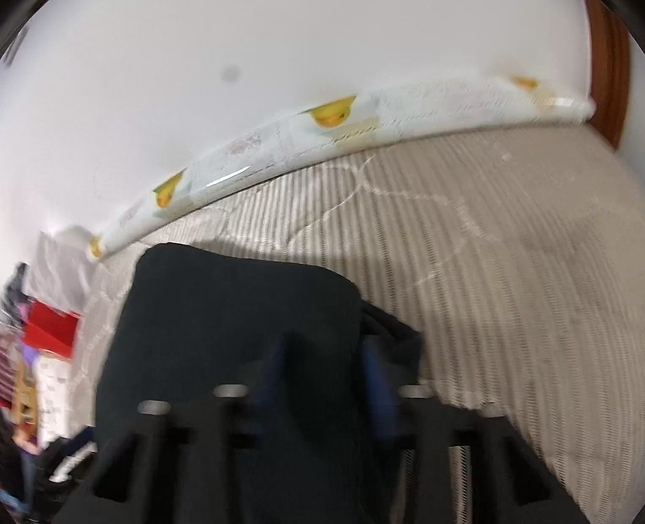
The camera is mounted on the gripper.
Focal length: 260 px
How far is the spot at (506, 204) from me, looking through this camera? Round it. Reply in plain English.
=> Maybe 17 cm.
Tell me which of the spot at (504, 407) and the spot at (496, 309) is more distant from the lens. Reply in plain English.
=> Probably the spot at (496, 309).
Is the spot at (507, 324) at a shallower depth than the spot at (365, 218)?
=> Yep
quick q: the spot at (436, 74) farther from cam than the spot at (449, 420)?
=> Yep
